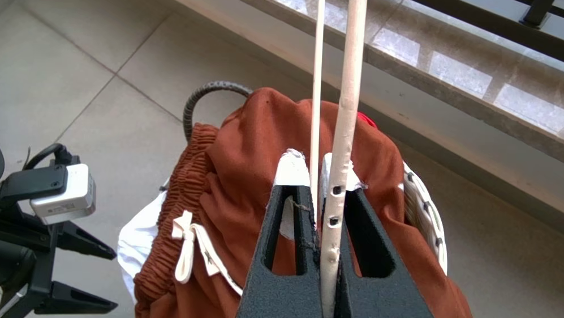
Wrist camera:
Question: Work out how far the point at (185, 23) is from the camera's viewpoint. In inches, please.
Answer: 41.0in

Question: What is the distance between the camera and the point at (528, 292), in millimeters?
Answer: 623mm

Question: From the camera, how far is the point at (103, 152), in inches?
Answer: 37.6in

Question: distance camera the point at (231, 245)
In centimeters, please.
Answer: 36.1cm

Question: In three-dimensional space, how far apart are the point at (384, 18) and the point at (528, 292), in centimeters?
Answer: 52.8cm

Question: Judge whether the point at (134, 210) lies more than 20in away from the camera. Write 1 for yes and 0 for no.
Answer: 1

